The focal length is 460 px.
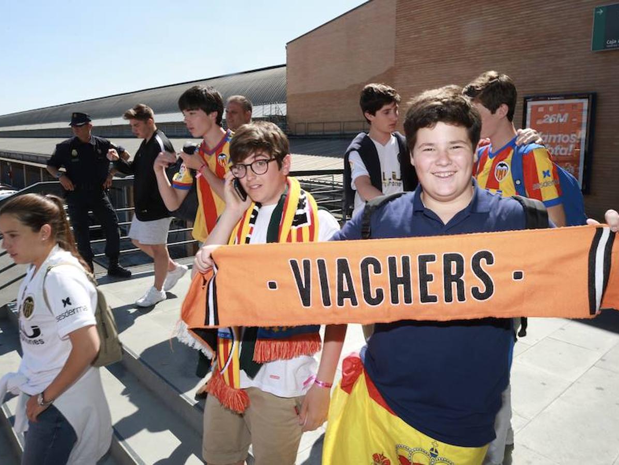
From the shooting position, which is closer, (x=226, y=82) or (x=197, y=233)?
(x=197, y=233)

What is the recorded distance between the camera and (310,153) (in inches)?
817

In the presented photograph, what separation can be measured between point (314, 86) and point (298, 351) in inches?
1015

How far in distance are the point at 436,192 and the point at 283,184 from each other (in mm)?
855

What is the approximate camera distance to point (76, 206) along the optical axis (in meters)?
6.01

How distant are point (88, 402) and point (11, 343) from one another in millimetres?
3456

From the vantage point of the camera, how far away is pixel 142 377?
4027 mm

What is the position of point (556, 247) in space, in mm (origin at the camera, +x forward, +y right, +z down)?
(1617, 884, 54)

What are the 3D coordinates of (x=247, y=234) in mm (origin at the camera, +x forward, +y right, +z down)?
(2163, -288, 9)

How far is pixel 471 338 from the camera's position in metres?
1.61

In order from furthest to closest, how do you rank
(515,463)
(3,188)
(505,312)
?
(3,188) > (515,463) > (505,312)

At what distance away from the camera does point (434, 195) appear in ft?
5.38

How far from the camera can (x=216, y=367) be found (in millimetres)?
2251

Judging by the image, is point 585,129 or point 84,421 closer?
point 84,421

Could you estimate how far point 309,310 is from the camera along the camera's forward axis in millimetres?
1812

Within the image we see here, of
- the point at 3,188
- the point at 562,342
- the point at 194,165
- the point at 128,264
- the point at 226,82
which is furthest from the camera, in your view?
the point at 226,82

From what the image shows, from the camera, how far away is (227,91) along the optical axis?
41.2 meters

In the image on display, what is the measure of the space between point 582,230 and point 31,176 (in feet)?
132

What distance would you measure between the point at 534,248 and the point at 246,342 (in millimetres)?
1266

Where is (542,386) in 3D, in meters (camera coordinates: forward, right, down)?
(3.46, 1.79, 1.18)

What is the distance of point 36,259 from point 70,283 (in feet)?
1.05

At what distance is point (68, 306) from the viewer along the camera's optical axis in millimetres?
2215

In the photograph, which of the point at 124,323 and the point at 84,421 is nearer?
the point at 84,421
